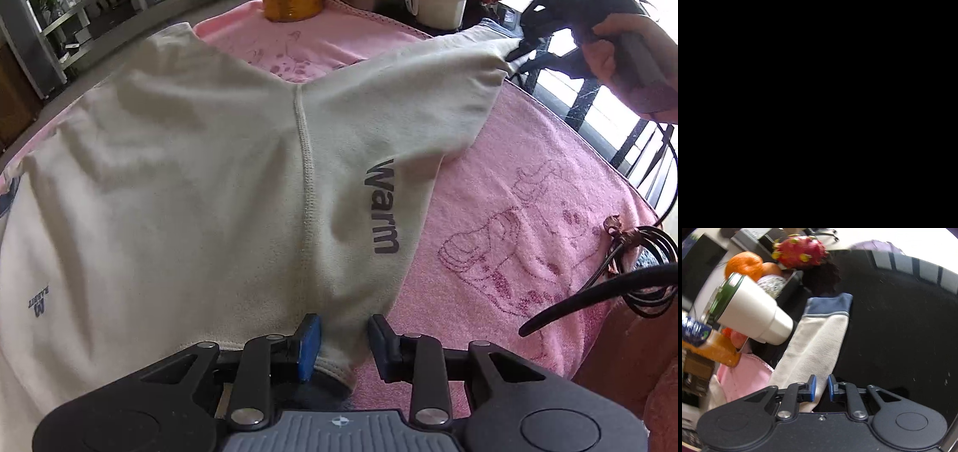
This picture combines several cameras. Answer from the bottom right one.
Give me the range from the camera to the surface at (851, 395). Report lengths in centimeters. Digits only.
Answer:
7.7
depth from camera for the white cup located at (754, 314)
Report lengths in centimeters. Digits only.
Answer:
16.6
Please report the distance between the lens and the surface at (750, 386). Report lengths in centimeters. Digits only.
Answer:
24.3
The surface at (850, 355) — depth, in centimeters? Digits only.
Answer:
16.3
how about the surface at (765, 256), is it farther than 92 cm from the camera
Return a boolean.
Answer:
true
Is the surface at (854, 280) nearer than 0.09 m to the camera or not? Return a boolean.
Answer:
false
